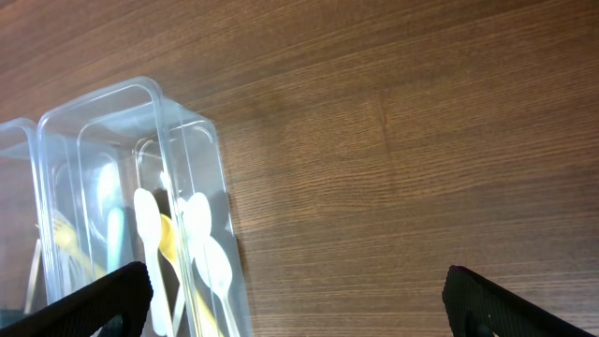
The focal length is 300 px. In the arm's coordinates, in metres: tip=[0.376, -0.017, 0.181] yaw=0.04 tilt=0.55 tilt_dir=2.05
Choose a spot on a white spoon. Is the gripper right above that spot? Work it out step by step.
White spoon: pixel (144, 201)
Spot straight below the gripper: (349, 218)
Gap right in the picture ≈ -0.217 m
Gap up in the picture ≈ 0.012 m
Picture right, in the arm's axes = (cos(yaw), sin(yaw)) = (cos(0.04), sin(0.04)) = (0.999, 0.040)
Picture up, in the arm's axes = (-sin(yaw), cos(yaw)) = (-0.040, 0.999)
Move = gap right × picture right + gap up × picture up = -0.217 × (0.999, 0.040) + 0.012 × (-0.040, 0.999) = (-0.217, 0.003) m
New position = tip + move = (0.376, -0.017) + (-0.217, 0.003) = (0.159, -0.014) m
Length of the move = √((-0.217)² + 0.003²) = 0.217 m
Lined up (within 0.02 m)? 0.217 ≥ 0.02, so no
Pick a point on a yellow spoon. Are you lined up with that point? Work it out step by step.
Yellow spoon: pixel (167, 247)
Spot straight below the gripper: (349, 218)
Gap right in the picture ≈ -0.191 m
Gap up in the picture ≈ -0.036 m
Picture right, in the arm's axes = (cos(yaw), sin(yaw)) = (cos(0.04), sin(0.04)) = (0.999, 0.040)
Picture up, in the arm's axes = (-sin(yaw), cos(yaw)) = (-0.040, 0.999)
Move = gap right × picture right + gap up × picture up = -0.191 × (0.999, 0.040) + (-0.036) × (-0.040, 0.999) = (-0.189, -0.044) m
New position = tip + move = (0.376, -0.017) + (-0.189, -0.044) = (0.187, -0.061) m
Length of the move = √((-0.189)² + (-0.044)²) = 0.194 m
Lined up (within 0.02 m)? 0.194 ≥ 0.02, so no
